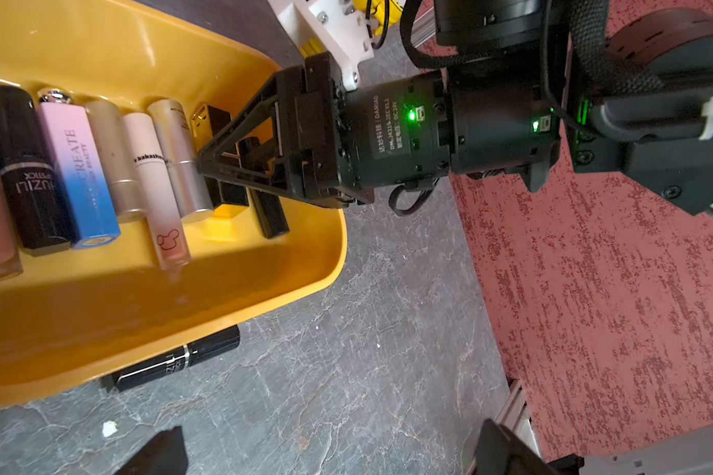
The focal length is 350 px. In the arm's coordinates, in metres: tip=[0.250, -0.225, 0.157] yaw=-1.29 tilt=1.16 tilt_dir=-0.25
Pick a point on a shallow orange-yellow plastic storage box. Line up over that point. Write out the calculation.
Shallow orange-yellow plastic storage box: at (18, 339)
Spot straight below the gripper: (122, 436)
Offset right in the image: about -0.055 m
Offset up in the image: about 0.039 m
Image right, in the arm's axes = (cos(yaw), sin(yaw)) = (cos(-1.29), sin(-1.29)) = (0.277, -0.961)
Image up, in the arm's axes = (-sin(yaw), cos(yaw)) = (0.961, 0.277)
Move = offset right * image right + offset up * image up = -0.055 * (0.277, -0.961) + 0.039 * (0.961, 0.277) = (0.022, 0.064) m
New position = tip + move = (0.250, -0.225) + (0.022, 0.064) = (0.272, -0.161) m
Length of the move = sqrt(0.022^2 + 0.064^2) = 0.068 m
Lined up before moving (within 0.02 m)? 0.068 >= 0.02, so no
